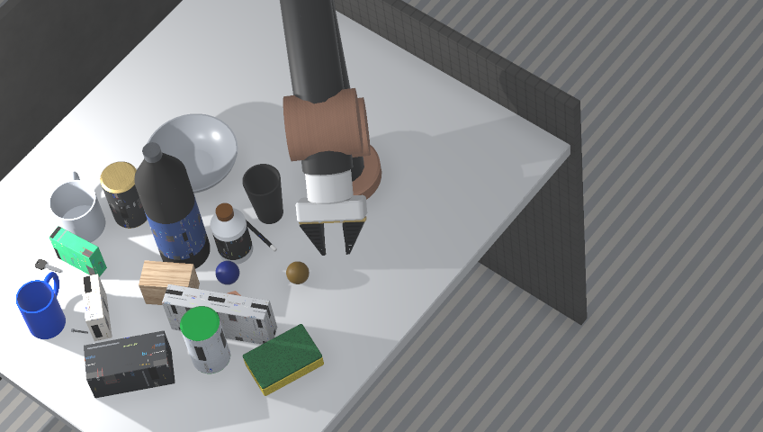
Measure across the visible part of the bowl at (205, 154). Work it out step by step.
Actual span ≈ 14.6 cm
Endpoints: (172, 119), (226, 175)
Span in the image = sqrt((226 - 172)^2 + (175 - 119)^2) = 78 px
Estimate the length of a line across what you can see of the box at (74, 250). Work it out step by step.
Actual span ≈ 11.4 cm
Endpoints: (49, 237), (107, 267)
Span in the image = sqrt((107 - 49)^2 + (267 - 237)^2) = 65 px
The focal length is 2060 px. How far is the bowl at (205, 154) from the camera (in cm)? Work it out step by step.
Depth = focal length * actual span / span in the image = 2060 * 14.6 / 78 = 385.6 cm
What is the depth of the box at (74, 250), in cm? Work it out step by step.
Depth = focal length * actual span / span in the image = 2060 * 11.4 / 65 = 361.3 cm
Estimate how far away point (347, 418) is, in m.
4.111
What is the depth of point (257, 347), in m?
3.446
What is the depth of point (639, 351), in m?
4.126
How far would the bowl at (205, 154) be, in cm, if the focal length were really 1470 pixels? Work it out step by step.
Depth = focal length * actual span / span in the image = 1470 * 14.6 / 78 = 275.2 cm
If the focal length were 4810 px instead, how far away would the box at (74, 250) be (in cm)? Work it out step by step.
Depth = focal length * actual span / span in the image = 4810 * 11.4 / 65 = 843.6 cm
